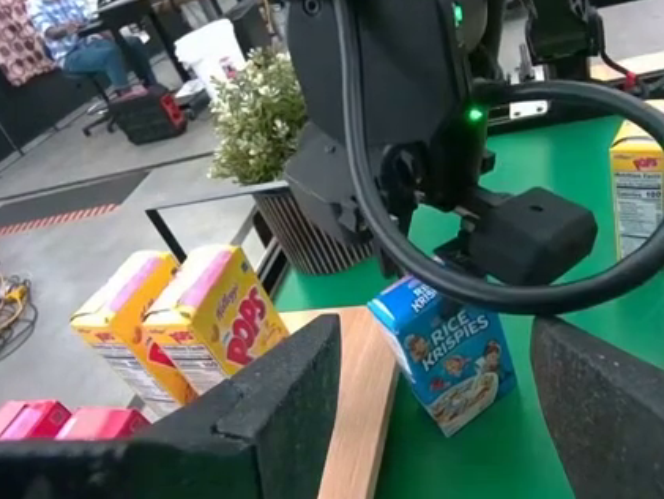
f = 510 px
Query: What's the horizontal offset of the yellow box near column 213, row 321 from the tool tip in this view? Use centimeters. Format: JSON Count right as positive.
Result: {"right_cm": -13}
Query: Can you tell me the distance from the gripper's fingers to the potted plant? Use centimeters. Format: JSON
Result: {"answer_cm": 42}
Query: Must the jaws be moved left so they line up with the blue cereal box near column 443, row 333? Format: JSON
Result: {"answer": false}
